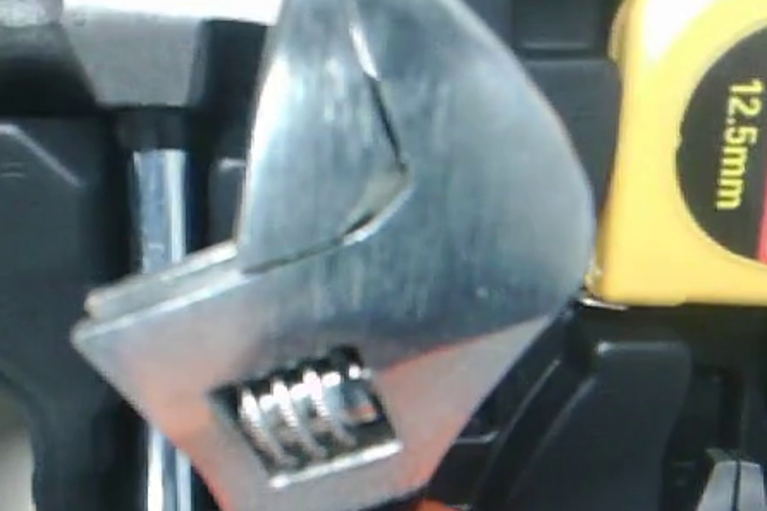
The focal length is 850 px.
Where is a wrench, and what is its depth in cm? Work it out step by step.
Location: (339, 300)
Endpoints: (182, 447), (504, 46)
Size in pixels = sqrt((504 - 182)^2 + (447 - 46)^2) = 514 px
True size: about 5.4 cm
Depth = focal length * true size / size in pixels = 850 * 5.4 / 514 = 8.9 cm
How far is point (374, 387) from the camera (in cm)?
9.5
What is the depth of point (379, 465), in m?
0.101
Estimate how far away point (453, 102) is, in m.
0.081
